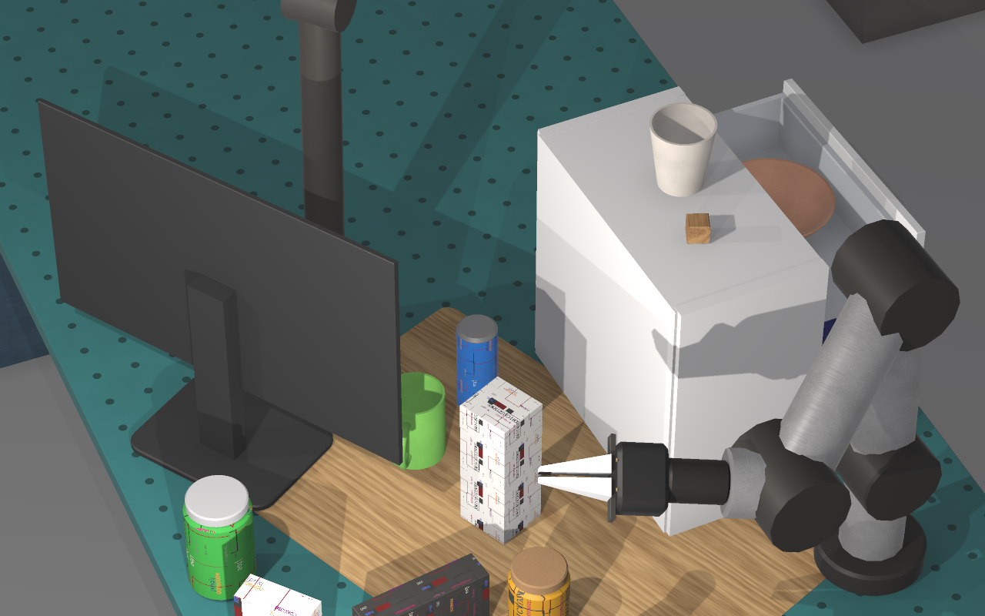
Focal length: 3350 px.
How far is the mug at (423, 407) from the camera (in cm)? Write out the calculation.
Physical size ≈ 12.1 cm
Endpoints: (418, 469), (426, 373)
Size in pixels = √((426 - 418)² + (469 - 373)²) = 96 px
Distance = focal length · physical size / size in pixels = 3350 · 12.1 / 96 = 422.2 cm
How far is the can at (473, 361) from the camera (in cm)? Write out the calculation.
Physical size ≈ 5.2 cm
Endpoints: (456, 361), (497, 361)
Size in pixels = 497 - 456 = 41 px
Distance = focal length · physical size / size in pixels = 3350 · 5.2 / 41 = 424.9 cm
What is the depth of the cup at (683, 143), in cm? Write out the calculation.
Physical size ≈ 11.4 cm
Endpoints: (683, 102), (683, 196)
Size in pixels = 196 - 102 = 94 px
Distance = focal length · physical size / size in pixels = 3350 · 11.4 / 94 = 406.3 cm
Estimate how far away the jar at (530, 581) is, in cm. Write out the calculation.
Physical size ≈ 7.3 cm
Endpoints: (508, 581), (569, 581)
Size in pixels = 569 - 508 = 61 px
Distance = focal length · physical size / size in pixels = 3350 · 7.3 / 61 = 400.9 cm
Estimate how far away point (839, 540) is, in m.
4.098
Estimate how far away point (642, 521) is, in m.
4.172
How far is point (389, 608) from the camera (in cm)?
395.0
